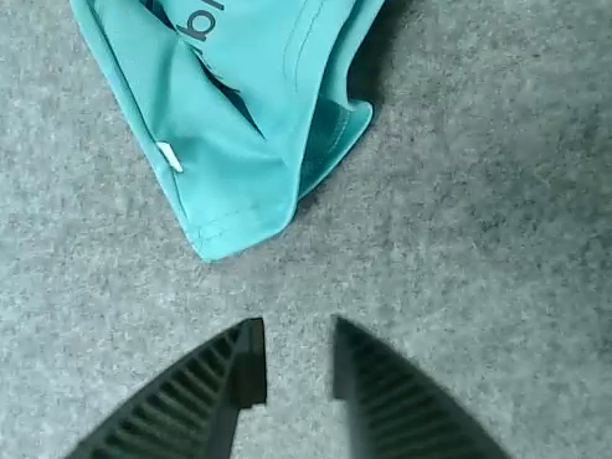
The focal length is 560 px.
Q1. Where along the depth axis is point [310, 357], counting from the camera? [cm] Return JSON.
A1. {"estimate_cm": 25.4}

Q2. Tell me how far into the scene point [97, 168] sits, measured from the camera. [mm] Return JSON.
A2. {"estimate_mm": 293}

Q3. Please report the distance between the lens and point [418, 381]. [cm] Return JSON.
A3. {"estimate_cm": 10.8}

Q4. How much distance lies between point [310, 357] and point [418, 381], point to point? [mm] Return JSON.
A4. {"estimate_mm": 150}

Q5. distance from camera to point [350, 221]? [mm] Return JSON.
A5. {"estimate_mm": 254}

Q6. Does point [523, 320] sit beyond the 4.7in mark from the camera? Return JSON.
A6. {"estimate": true}

